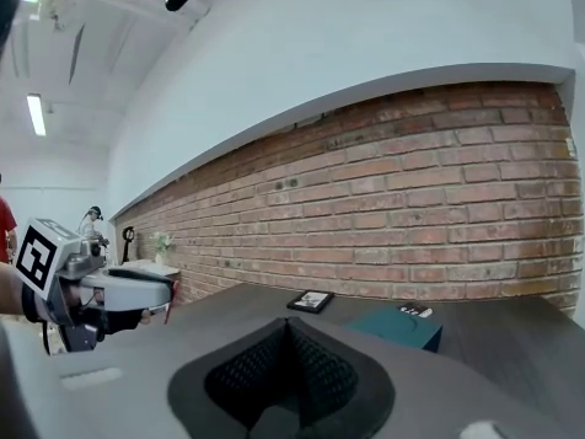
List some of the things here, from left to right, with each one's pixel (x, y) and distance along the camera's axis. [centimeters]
- green potted plant: [162, 241], 127.2 cm
- black picture frame: [300, 303], 59.0 cm
- teal box: [388, 324], 31.2 cm

